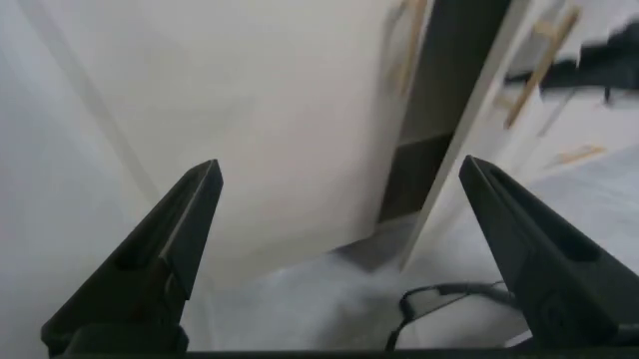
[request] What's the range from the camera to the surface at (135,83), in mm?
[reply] 372
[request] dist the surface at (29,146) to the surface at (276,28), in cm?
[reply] 27.7
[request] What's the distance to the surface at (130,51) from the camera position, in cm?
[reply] 34.7
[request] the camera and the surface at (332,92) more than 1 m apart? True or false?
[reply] False
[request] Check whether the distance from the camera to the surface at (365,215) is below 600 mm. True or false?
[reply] False
